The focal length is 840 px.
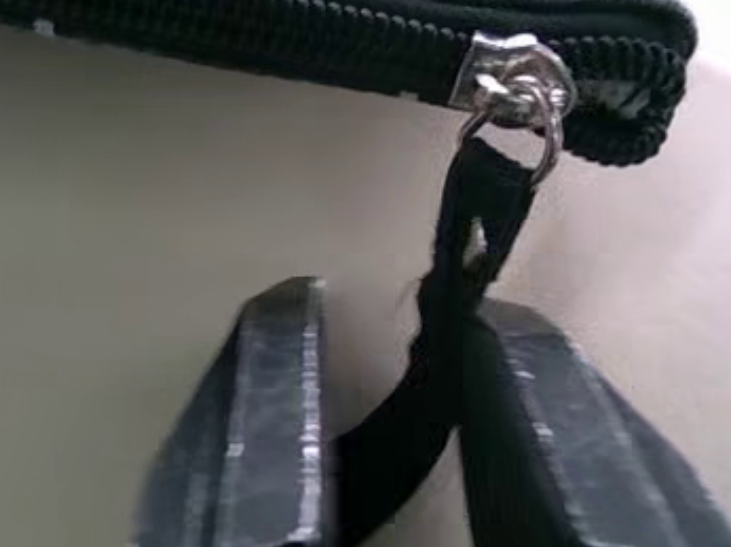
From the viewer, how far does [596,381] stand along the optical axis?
0.08 meters

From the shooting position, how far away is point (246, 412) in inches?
2.66

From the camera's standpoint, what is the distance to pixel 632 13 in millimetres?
86

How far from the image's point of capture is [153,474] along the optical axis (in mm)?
64

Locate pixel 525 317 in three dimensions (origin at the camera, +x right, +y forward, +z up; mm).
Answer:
(16, 88, -4)

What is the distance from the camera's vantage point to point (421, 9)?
81 millimetres

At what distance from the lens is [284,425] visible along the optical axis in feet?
0.22

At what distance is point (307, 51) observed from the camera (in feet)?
0.27

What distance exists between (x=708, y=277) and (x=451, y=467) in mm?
54

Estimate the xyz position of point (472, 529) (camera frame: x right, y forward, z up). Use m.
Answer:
(0.010, 0.080, -0.024)

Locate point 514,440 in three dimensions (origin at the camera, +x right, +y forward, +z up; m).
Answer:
(0.012, 0.070, -0.013)

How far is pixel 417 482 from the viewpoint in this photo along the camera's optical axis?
0.09 metres

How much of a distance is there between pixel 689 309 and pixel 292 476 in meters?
0.08

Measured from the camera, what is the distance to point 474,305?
0.292 feet

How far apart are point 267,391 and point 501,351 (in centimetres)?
2.3

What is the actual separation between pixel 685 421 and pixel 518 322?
0.04m

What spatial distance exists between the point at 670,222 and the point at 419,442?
0.06 metres
